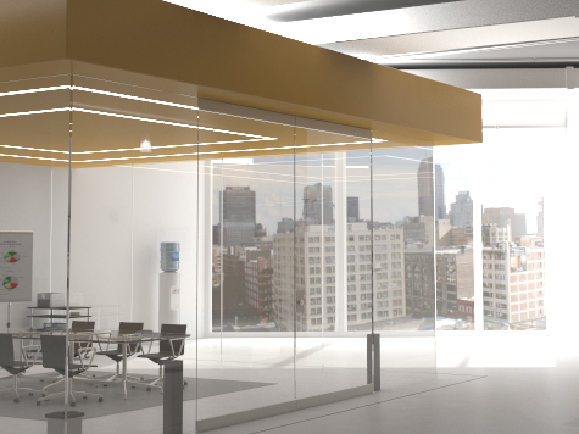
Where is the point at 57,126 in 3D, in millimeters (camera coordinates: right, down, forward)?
(-1997, -789, 9447)

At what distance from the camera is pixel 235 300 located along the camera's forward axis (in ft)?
37.0

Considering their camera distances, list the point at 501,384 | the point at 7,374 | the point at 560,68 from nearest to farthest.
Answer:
the point at 7,374 < the point at 501,384 < the point at 560,68

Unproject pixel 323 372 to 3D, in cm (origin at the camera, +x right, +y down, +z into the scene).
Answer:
(40, 179, 1261)

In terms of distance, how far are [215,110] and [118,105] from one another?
140cm

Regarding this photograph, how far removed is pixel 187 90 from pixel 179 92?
11cm

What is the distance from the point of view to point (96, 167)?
31.6 ft

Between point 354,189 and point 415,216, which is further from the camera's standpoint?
point 415,216

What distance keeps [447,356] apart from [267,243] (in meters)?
7.26

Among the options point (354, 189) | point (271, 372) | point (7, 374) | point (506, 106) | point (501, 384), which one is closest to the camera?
point (7, 374)

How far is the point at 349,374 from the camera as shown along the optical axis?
13072 millimetres

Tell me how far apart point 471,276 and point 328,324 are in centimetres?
1017

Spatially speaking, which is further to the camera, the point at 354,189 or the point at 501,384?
the point at 501,384

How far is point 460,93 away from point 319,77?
11.7 ft

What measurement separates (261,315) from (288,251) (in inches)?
33.0

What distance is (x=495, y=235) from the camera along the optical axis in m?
22.3

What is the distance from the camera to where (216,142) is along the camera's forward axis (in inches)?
435

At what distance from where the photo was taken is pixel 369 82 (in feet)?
41.5

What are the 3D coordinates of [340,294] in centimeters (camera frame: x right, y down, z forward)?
(61, 92, 1295)

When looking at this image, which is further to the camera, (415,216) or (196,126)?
(415,216)

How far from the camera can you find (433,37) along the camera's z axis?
37.5 feet

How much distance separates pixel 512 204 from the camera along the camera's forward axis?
73.2 ft

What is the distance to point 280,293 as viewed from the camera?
11932mm
